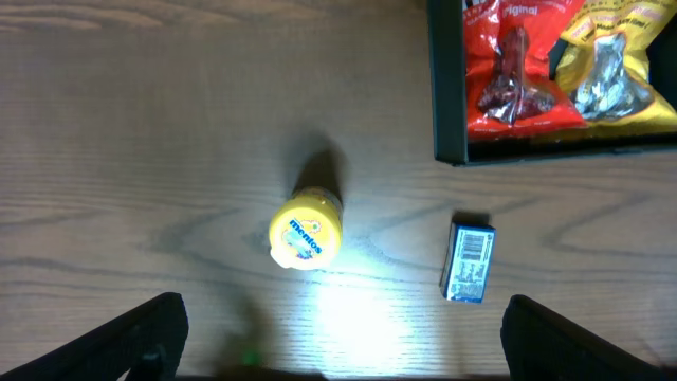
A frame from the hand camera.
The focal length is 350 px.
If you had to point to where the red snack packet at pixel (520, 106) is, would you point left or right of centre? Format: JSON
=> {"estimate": "right"}
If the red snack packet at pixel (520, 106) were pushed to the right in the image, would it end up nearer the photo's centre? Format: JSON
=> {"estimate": "no"}
